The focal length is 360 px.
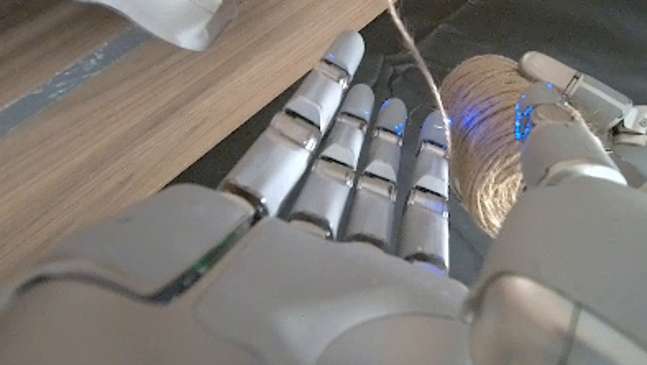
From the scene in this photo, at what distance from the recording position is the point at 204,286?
0.07 m

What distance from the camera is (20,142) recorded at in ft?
0.84

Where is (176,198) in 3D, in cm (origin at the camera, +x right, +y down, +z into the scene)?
(-2.8, 0.3, 8.0)

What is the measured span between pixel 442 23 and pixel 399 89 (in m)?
0.14

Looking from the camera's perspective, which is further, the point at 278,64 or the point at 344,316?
the point at 278,64

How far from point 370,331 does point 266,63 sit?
380 mm

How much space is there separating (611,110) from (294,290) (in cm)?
19.0

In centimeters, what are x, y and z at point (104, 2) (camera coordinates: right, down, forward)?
(-8.4, -6.6, 15.9)

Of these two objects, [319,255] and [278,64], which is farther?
[278,64]

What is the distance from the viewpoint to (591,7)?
59.7 cm

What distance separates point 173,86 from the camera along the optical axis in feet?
1.05

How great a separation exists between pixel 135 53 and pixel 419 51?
16.06 inches

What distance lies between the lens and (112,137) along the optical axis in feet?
1.04

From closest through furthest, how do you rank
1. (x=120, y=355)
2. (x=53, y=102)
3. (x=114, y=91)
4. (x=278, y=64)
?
(x=120, y=355) < (x=53, y=102) < (x=114, y=91) < (x=278, y=64)

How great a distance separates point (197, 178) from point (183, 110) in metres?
0.14

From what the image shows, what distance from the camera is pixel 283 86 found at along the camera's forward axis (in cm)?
50.4

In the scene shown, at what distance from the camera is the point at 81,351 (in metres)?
0.06

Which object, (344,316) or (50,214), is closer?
(344,316)

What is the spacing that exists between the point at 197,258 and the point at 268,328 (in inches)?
0.69

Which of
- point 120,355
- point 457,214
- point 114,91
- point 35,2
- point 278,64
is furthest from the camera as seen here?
point 457,214

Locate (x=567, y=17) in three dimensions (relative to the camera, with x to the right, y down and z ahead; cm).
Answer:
(44.9, -28.2, 58.8)

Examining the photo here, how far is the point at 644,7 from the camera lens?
599 millimetres

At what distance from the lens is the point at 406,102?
526 mm
